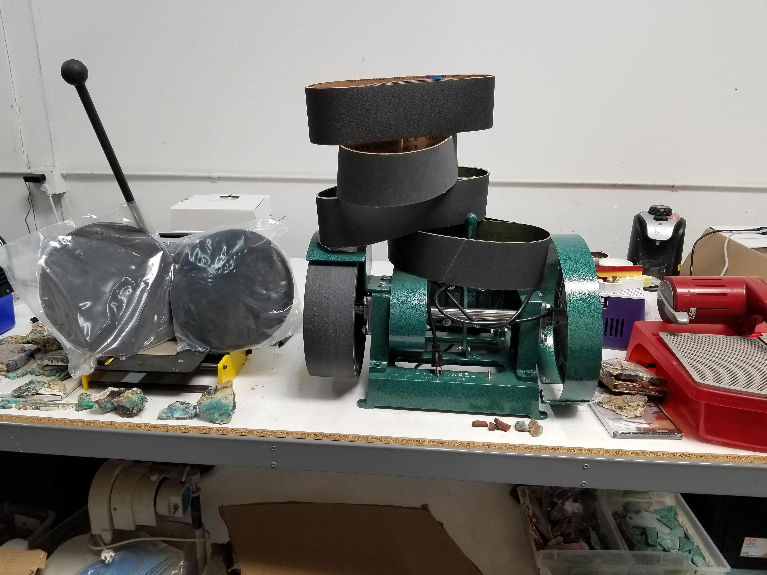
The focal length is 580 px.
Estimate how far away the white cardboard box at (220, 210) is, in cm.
182.9
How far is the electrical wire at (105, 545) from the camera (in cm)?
137.0
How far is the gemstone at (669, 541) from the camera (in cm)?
145.3
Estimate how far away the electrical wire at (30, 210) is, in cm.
236.7
